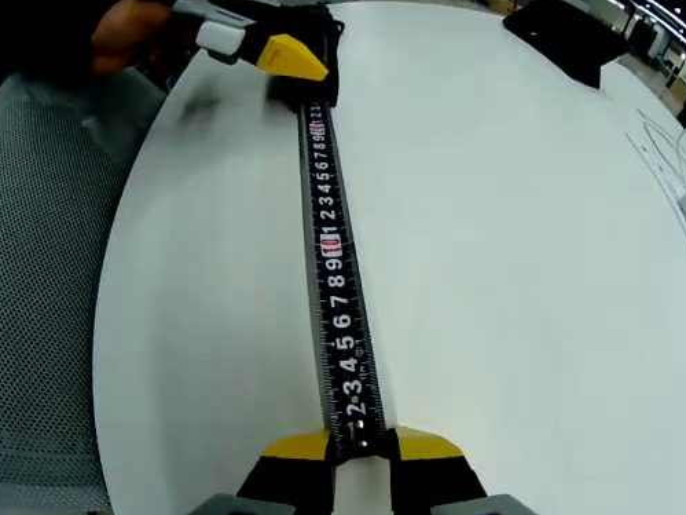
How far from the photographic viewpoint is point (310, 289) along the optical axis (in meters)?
0.14

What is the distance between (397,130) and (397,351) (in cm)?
15.9

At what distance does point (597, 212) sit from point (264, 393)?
10.44 inches

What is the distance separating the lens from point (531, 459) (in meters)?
0.10

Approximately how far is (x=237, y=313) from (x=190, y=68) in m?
0.40

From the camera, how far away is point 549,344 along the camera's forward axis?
0.13m

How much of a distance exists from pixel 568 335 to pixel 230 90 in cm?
35.9

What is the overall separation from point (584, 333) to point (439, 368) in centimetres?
10.0

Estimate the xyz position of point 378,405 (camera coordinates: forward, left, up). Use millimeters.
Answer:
(109, -15, -61)

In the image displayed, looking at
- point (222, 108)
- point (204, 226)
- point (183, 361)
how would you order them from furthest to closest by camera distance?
point (222, 108)
point (204, 226)
point (183, 361)

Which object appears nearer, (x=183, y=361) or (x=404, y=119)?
(x=183, y=361)

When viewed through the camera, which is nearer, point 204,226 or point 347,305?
point 347,305

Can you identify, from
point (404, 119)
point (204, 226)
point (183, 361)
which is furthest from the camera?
point (404, 119)

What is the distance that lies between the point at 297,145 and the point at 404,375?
168 millimetres

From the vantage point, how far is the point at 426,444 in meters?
0.08

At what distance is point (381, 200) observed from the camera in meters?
0.17

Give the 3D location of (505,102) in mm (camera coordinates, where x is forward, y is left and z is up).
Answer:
(227, -155, 158)

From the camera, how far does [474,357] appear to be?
0.13 m

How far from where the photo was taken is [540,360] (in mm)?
123

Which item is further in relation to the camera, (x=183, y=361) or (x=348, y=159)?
(x=348, y=159)

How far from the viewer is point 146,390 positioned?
128 mm

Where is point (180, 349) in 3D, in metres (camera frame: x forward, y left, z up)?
(0.139, 0.091, -0.048)

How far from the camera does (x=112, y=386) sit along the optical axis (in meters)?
0.13
